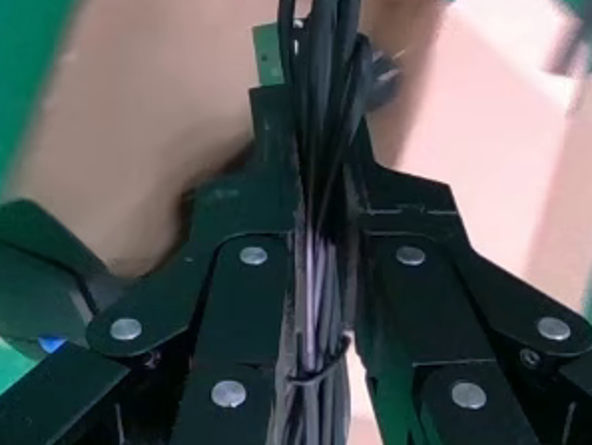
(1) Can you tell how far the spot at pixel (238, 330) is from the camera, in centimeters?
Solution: 10.0 cm
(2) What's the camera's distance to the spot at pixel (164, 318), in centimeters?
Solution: 10.4 cm
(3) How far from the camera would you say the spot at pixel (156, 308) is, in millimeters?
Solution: 106 mm
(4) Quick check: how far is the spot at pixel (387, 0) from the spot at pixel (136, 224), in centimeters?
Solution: 18.4 cm
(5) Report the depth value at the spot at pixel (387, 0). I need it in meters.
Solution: 0.474 m
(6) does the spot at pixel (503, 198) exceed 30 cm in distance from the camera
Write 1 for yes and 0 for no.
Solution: 1
